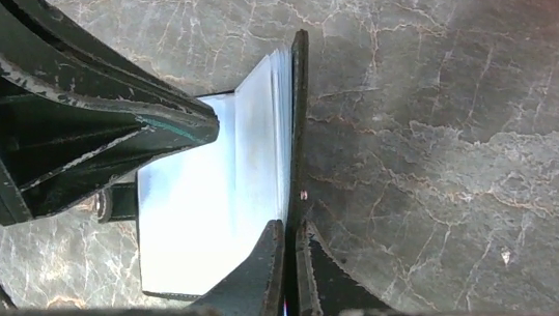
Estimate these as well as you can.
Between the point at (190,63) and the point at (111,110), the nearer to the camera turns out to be the point at (111,110).
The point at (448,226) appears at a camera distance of 16.7 cm.
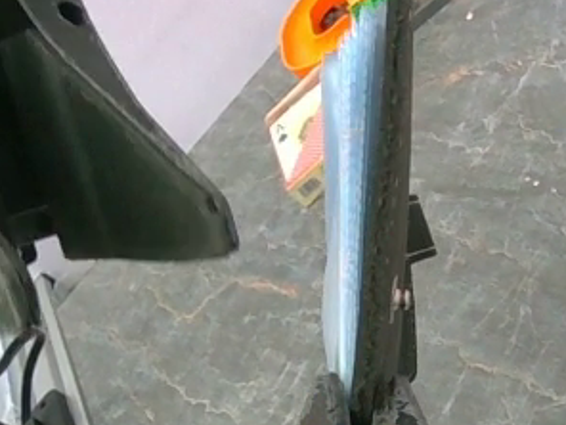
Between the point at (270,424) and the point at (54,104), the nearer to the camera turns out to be the point at (54,104).
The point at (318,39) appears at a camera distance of 62.8 cm.
